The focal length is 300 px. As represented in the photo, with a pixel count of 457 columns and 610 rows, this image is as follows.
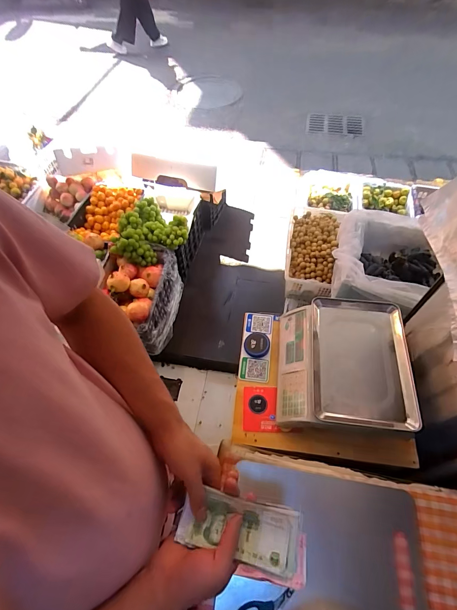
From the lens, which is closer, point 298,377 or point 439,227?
point 439,227

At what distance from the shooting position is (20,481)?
23.6cm

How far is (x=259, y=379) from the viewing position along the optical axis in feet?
2.912

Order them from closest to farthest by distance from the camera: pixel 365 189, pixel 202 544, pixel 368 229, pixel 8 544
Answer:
pixel 8 544, pixel 202 544, pixel 368 229, pixel 365 189

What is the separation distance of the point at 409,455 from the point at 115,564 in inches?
27.94

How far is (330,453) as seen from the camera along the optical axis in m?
0.783

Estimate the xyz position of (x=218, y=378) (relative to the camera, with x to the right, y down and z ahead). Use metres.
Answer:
(-0.051, 0.385, 1.590)

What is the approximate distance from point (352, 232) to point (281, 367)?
24.13 inches

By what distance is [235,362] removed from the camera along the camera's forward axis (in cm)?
156.0

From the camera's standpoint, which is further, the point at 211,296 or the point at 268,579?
the point at 211,296

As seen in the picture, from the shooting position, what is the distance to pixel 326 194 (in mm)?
1729

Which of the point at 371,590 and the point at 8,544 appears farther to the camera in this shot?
the point at 371,590

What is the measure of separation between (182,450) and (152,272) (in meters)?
1.231

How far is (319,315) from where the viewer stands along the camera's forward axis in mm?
856

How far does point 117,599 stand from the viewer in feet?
1.106

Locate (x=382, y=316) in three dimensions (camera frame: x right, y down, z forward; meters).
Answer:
(0.425, 0.032, 0.833)

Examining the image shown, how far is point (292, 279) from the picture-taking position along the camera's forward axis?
125.7 cm

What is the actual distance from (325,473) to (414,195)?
1678mm

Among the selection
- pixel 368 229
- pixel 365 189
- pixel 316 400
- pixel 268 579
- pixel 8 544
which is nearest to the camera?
pixel 8 544

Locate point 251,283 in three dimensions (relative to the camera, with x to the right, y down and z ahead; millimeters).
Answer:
(140, -131, 1844)

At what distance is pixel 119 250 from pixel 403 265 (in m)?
1.268

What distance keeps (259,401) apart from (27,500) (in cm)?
66.8

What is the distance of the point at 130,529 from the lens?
346mm
